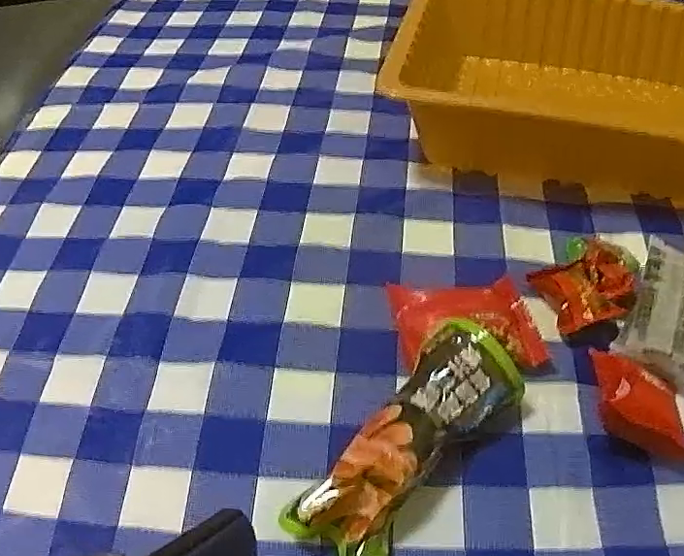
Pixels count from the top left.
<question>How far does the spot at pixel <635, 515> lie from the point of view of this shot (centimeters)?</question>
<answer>26.5 cm</answer>
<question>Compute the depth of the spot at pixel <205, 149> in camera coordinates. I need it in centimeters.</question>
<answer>45.6 cm</answer>
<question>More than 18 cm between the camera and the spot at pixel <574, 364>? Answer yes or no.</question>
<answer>yes</answer>
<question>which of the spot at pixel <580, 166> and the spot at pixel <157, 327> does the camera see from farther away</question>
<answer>the spot at pixel <580, 166></answer>
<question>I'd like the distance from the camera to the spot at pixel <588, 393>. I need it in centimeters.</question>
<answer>31.2 cm</answer>
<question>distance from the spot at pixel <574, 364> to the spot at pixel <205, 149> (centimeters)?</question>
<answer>26.7 cm</answer>
